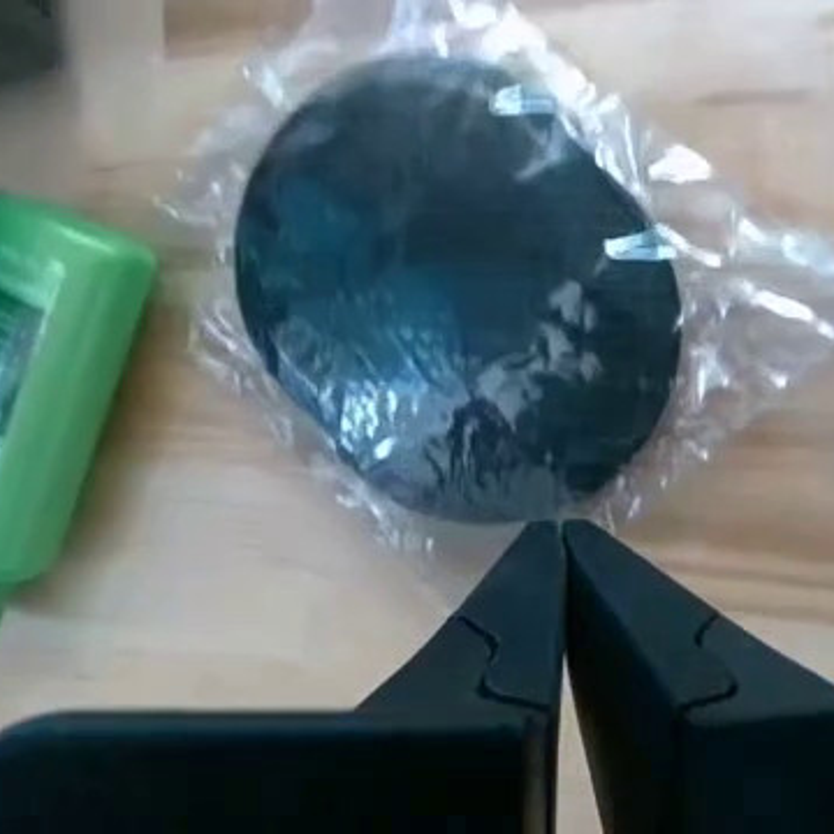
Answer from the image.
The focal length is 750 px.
If x-coordinates increased from the right edge toward the left edge, would the bagged dark disc have a higher x-coordinate than the green PERT bottle at 54,276?
(1) no
(2) yes
(1)
Viewed from the camera, which direction does the green PERT bottle at 54,276 move if it trades places with the bagged dark disc: right or left?
(1) right
(2) left
(1)
